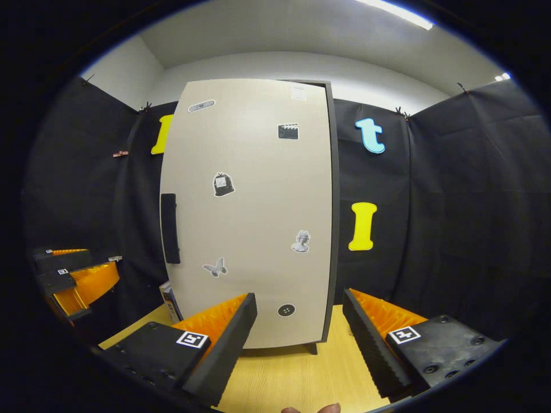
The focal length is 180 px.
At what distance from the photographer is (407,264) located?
2.174ft

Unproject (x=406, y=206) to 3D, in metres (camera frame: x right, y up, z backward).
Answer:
(0.680, 0.015, -0.714)

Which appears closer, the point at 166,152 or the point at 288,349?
the point at 166,152

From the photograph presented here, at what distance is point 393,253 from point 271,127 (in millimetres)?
900

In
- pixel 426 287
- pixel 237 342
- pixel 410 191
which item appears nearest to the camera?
pixel 237 342

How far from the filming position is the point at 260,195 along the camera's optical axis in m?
0.242

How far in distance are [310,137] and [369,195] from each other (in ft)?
2.088

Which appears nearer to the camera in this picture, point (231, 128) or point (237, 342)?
point (237, 342)

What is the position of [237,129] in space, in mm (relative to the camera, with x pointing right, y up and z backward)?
(-60, 132, -234)

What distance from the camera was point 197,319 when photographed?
8.3 centimetres

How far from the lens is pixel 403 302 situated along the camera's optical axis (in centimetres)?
59.7

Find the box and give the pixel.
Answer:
(169, 301)

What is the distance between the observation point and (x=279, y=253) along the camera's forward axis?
0.248 meters

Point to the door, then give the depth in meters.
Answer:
(252, 212), 0.240 meters

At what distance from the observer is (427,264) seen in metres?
0.526

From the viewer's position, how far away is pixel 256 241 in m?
0.241

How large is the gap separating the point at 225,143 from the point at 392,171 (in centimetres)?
82.9

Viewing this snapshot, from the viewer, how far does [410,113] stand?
607mm

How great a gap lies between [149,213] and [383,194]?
44.59 inches
